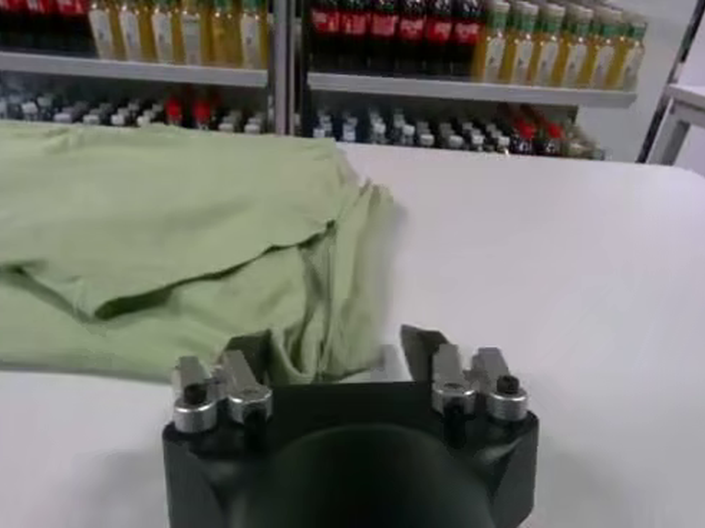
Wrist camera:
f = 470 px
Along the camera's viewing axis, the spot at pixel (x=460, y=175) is 0.431 m out.
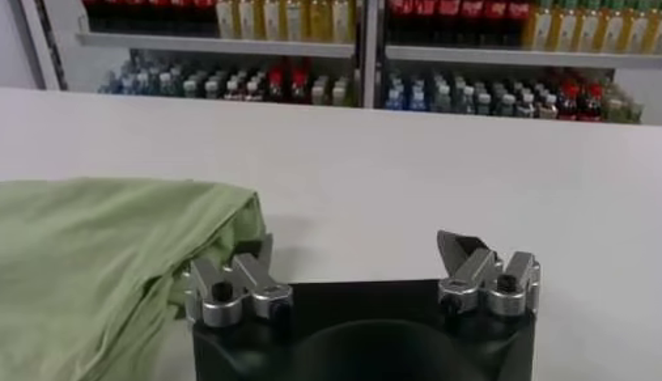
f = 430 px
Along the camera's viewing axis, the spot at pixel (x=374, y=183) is 0.420 m out.
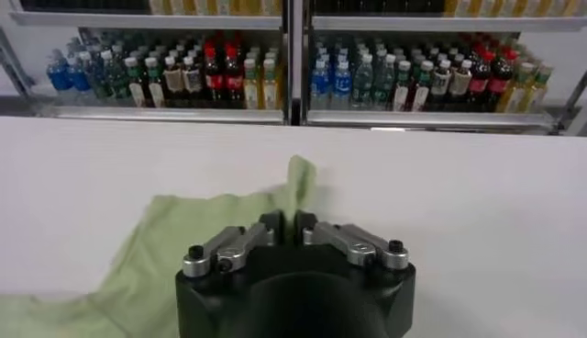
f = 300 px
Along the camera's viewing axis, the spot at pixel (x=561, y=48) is 1.058 m out.
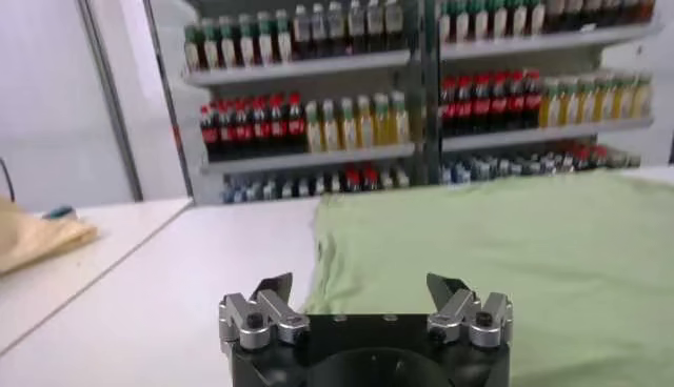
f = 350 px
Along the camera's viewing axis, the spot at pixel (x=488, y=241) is 0.375 m out.
